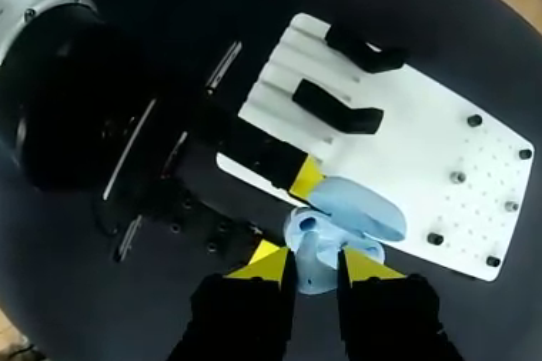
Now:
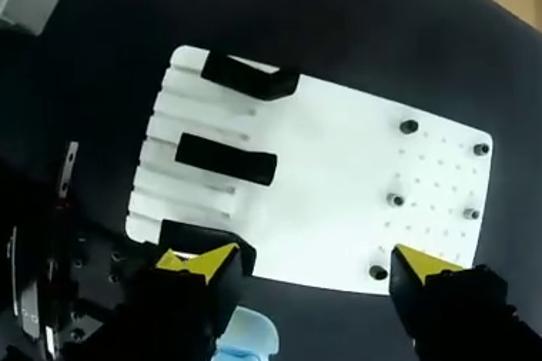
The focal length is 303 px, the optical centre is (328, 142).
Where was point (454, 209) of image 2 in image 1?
[499, 199]
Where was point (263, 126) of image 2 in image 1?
[363, 93]
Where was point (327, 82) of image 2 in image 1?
[416, 70]
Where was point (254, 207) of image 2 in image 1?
[348, 157]
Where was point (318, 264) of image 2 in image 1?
hidden
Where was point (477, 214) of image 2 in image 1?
[515, 208]
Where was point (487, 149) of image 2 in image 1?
[529, 155]
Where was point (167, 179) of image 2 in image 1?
[272, 118]
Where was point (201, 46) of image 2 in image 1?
[319, 17]
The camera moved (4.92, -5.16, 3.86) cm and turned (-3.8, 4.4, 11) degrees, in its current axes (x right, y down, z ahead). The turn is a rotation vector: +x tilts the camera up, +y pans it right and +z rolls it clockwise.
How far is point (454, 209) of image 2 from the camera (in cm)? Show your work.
In image 1: (499, 199)
Lens distortion: too large to triangulate
Depth by eye: about 24.8 cm
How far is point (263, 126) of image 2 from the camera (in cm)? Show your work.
In image 1: (363, 93)
Lens distortion: small
Corrected for the turn = (363, 93) rotated by (3.8, -4.4, -11) degrees = (328, 69)
Shift in x = 328 - 263 = 65 px
Pixels from centre = 328 - 328 = 0 px
Depth = (focal length * move right - pixels from centre * move ahead) / shift = (303 * 4.92 - 0 * 3.86) / 65 = (1490.76 - 0) / 65 = 1490.76 / 65 = 22.9 cm
